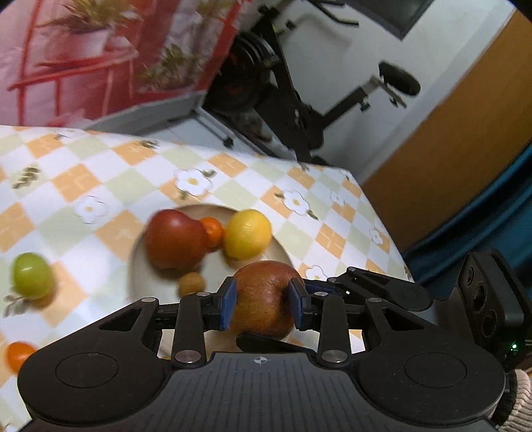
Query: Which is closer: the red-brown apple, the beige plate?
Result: The red-brown apple.
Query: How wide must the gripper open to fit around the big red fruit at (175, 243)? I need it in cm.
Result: 6 cm.
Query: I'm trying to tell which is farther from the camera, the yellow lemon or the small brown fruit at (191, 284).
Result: The yellow lemon.
